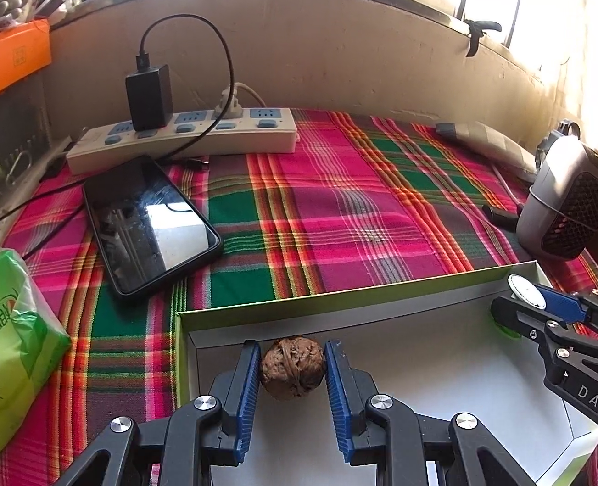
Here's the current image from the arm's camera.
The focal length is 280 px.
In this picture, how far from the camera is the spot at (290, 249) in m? 0.181
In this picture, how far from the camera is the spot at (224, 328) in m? 0.118
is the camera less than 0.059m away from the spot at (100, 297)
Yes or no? no
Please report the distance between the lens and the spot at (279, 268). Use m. 0.170
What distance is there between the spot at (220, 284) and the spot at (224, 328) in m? 0.043
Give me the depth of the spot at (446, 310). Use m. 0.158
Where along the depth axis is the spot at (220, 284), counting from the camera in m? 0.157
